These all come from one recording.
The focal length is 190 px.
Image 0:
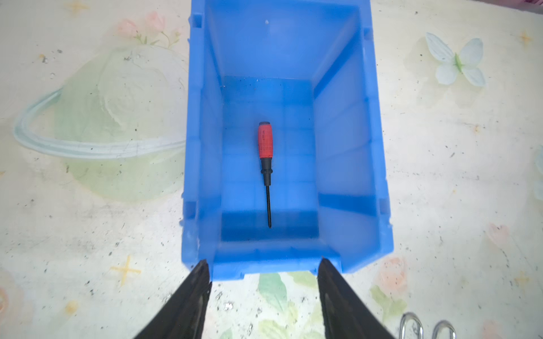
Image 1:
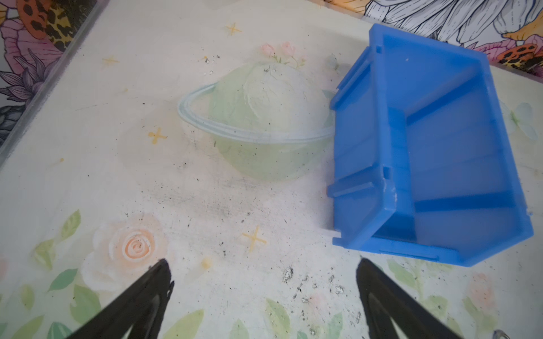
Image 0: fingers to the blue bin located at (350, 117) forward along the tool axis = 115 mm.
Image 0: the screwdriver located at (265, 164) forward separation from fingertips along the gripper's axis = 149 mm.
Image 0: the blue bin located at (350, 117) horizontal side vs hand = Right.
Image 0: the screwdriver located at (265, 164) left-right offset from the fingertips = 3 mm right.
